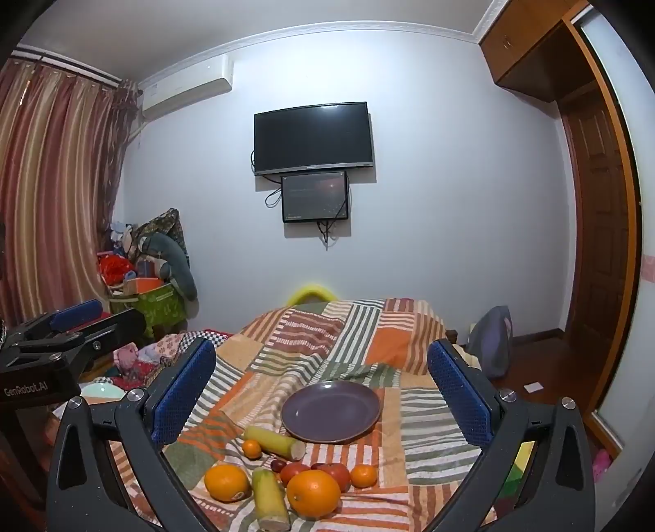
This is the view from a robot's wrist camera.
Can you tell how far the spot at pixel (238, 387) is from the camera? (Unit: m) 0.546
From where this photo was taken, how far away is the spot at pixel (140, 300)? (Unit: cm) 129.0
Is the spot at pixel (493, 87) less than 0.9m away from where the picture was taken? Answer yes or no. no
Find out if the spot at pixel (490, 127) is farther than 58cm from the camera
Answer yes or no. yes
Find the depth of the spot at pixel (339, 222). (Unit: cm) 153.1
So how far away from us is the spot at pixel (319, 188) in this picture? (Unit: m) 1.432
